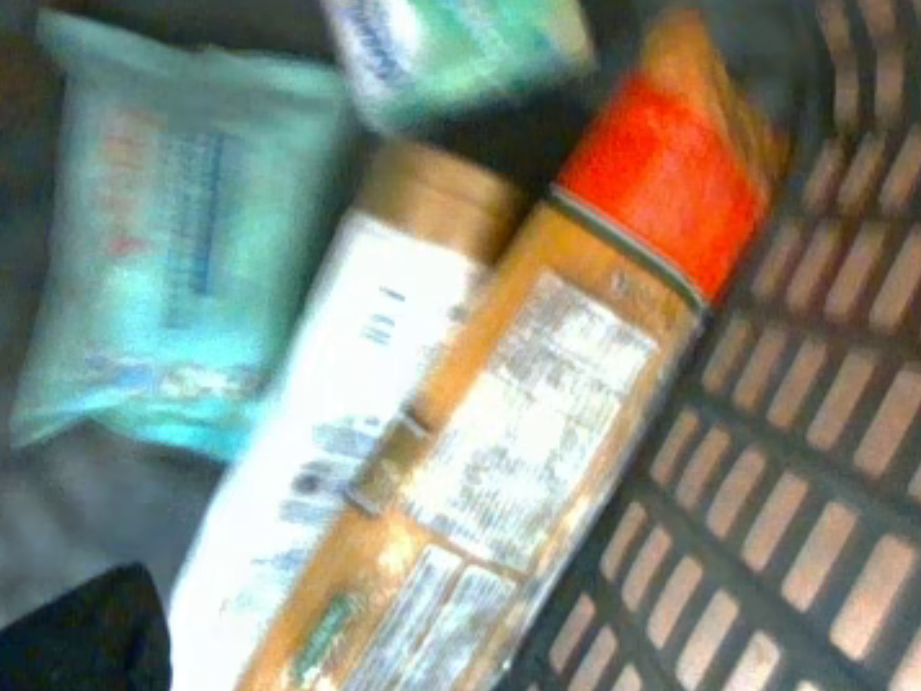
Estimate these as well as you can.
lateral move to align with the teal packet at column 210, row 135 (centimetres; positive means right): -11
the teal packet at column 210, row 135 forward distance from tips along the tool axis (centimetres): 18
